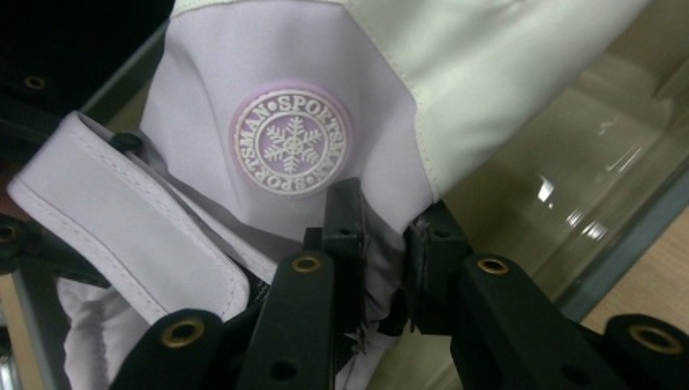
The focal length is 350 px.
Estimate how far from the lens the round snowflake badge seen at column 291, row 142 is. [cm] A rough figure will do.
9 centimeters
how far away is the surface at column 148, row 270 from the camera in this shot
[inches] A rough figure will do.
3 inches
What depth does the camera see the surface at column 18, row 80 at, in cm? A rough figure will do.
12 centimeters
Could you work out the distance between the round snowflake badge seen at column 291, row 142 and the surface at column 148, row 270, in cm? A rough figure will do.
5 centimeters
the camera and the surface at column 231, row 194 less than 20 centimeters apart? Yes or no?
yes
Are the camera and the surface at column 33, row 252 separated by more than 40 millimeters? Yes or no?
yes
